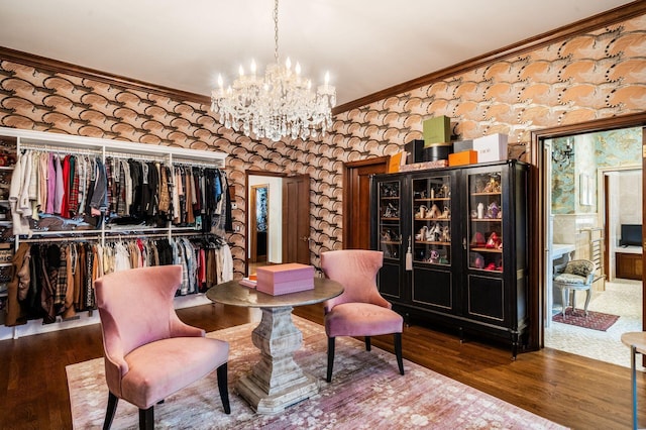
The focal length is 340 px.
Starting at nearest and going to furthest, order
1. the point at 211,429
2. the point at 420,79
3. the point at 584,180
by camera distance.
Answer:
1. the point at 211,429
2. the point at 420,79
3. the point at 584,180

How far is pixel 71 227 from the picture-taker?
392cm

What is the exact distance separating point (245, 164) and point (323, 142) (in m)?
1.32

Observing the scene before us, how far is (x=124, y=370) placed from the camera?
1774mm

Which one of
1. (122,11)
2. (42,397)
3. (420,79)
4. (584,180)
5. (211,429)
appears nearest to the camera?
(211,429)

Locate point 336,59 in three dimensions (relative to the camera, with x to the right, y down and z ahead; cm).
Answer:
(15, -172, 374)

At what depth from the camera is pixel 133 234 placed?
4.38 meters

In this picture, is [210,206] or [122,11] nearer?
[122,11]

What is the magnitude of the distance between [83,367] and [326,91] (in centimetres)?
304

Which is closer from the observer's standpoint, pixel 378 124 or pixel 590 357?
pixel 590 357

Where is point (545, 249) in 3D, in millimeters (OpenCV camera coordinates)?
(2186, 342, 3336)

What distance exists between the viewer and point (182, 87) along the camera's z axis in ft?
15.2

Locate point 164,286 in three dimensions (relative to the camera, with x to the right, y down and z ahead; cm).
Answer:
(-108, 48, 230)

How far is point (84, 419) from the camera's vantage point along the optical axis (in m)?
2.11

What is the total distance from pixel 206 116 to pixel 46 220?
8.01 feet

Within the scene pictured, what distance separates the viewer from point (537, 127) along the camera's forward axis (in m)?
3.27

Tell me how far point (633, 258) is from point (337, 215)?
5196 mm

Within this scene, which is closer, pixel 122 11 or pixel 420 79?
pixel 122 11

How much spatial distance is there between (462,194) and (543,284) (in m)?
1.15

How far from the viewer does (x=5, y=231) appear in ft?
11.6

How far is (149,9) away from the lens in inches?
111

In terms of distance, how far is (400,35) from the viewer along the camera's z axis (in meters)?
3.24

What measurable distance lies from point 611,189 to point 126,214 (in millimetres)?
7728
